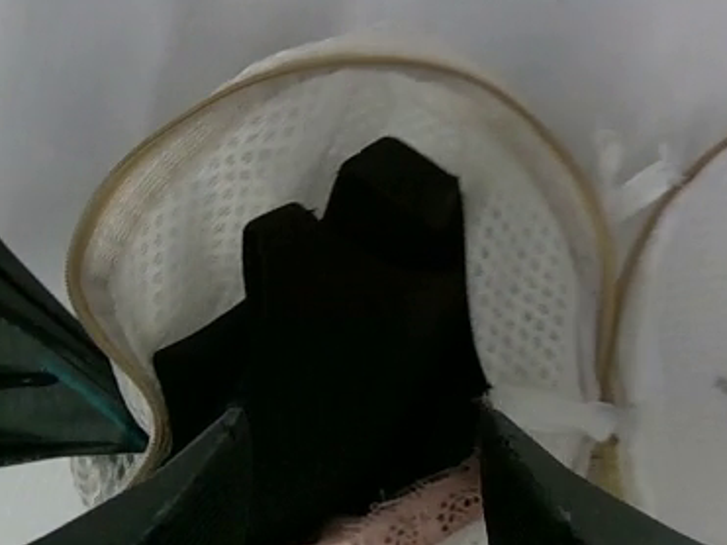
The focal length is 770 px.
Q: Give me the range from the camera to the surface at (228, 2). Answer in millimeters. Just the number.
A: 310
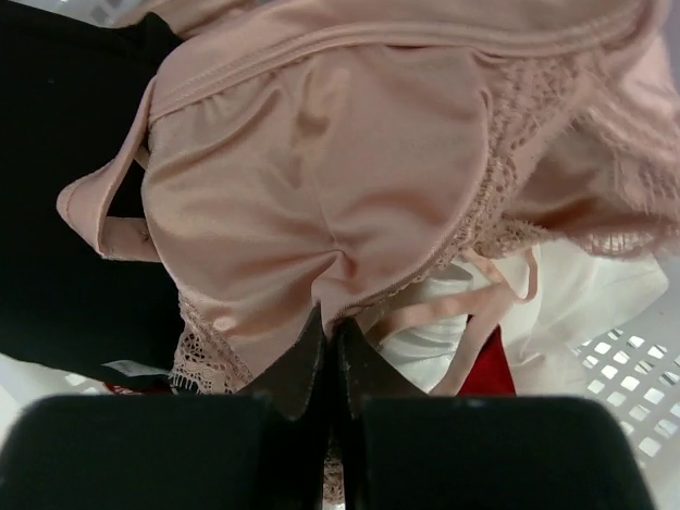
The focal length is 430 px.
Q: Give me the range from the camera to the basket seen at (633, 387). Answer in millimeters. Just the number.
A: 192
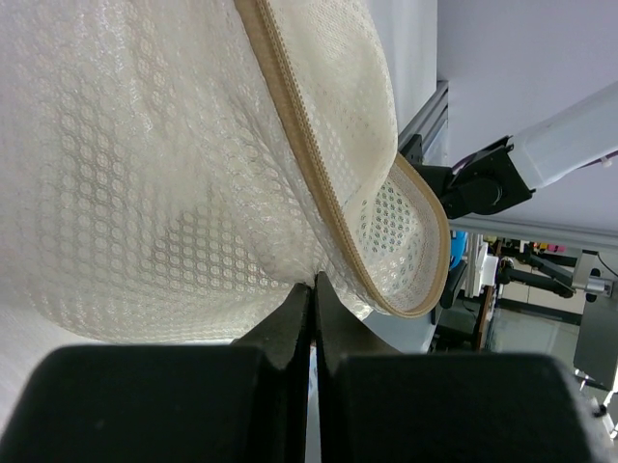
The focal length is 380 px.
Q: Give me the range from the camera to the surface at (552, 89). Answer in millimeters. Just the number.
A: 605
